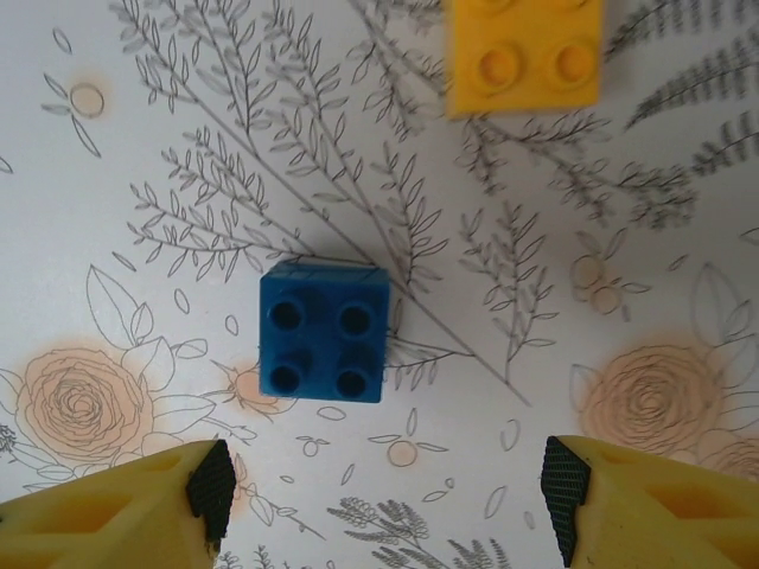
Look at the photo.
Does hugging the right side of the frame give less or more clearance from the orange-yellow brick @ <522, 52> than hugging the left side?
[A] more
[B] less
[B]

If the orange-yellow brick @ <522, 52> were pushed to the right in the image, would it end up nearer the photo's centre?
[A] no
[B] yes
[A]

